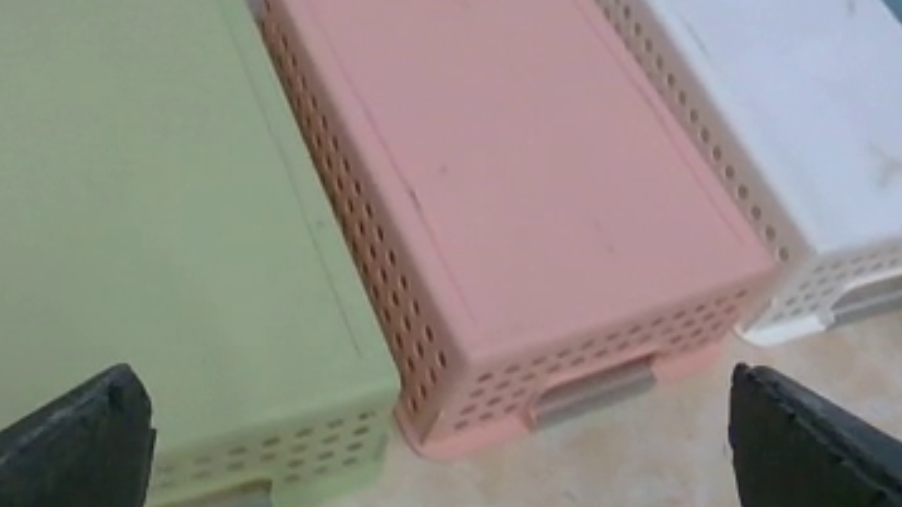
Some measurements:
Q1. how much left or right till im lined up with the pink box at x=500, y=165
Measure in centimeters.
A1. 2.9 cm right.

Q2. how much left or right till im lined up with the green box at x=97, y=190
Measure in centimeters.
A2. 15.6 cm left.

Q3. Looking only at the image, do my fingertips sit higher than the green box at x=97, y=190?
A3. No.

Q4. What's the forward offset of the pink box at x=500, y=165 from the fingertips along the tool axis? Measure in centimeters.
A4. 28.6 cm.

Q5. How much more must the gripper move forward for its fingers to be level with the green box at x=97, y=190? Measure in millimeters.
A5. 227 mm.

